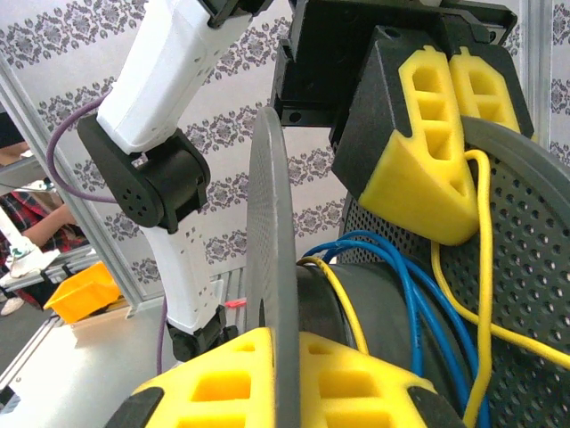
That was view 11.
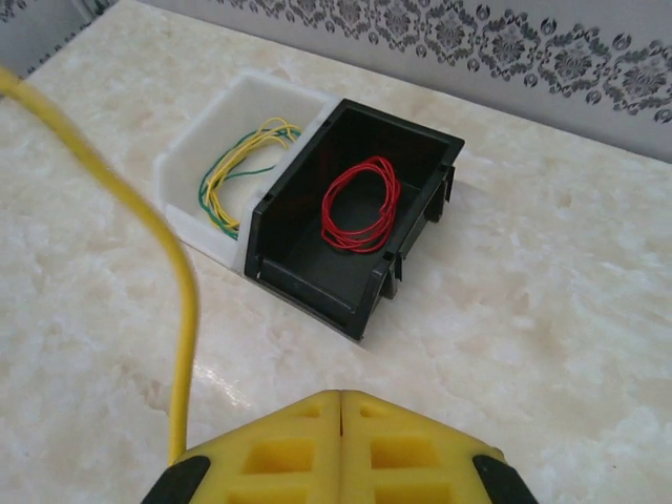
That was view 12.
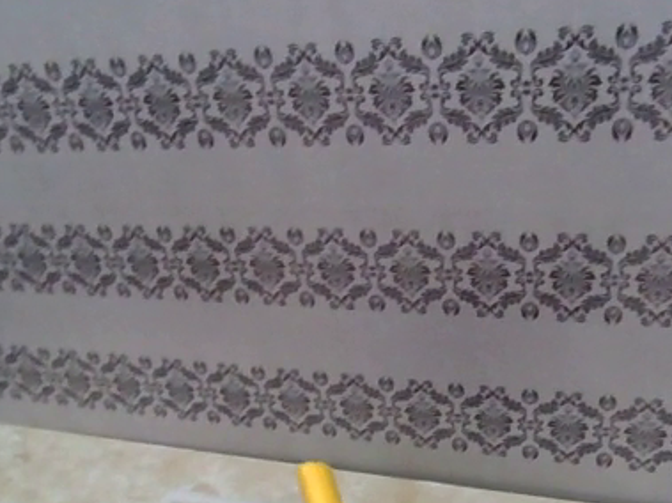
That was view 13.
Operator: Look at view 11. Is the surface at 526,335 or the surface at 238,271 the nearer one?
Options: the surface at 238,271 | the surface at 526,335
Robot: the surface at 526,335
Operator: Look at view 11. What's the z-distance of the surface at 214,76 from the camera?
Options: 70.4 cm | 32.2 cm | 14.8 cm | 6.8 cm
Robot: 70.4 cm
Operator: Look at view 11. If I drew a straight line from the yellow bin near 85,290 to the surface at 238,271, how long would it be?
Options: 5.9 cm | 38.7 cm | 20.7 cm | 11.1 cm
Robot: 38.7 cm
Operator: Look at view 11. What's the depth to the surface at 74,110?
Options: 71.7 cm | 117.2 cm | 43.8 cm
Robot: 71.7 cm
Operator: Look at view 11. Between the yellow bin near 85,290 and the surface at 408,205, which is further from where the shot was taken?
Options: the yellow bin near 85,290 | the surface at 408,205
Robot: the yellow bin near 85,290
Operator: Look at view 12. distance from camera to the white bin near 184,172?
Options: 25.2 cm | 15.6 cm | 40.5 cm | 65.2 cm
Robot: 40.5 cm
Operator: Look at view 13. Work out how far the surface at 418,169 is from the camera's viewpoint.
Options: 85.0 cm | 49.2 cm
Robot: 49.2 cm
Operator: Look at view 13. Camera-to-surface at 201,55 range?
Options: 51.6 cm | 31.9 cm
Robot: 51.6 cm
